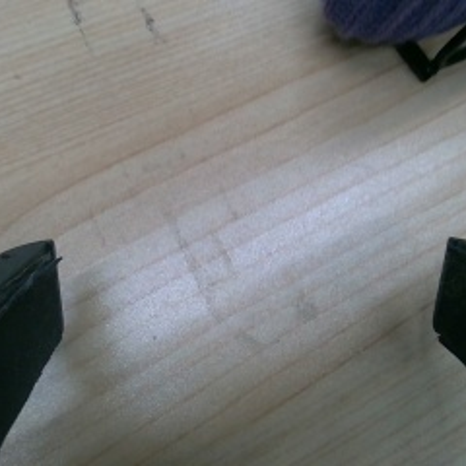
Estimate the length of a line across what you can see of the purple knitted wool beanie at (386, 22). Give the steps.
Actual size: about 3.6 cm
Edge pixels: (331, 22), (465, 22)
Size in pixels = 465 - 331 = 134 px
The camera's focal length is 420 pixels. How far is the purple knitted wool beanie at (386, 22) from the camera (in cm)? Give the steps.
Distance from the camera = focal length * actual size / size in pixels = 420 * 3.6 / 134 = 11.3 cm
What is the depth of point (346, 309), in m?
0.11
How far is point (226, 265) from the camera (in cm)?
11.2
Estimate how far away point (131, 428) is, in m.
0.10
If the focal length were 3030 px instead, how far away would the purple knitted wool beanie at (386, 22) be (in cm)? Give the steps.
Distance from the camera = focal length * actual size / size in pixels = 3030 * 3.6 / 134 = 81.4 cm
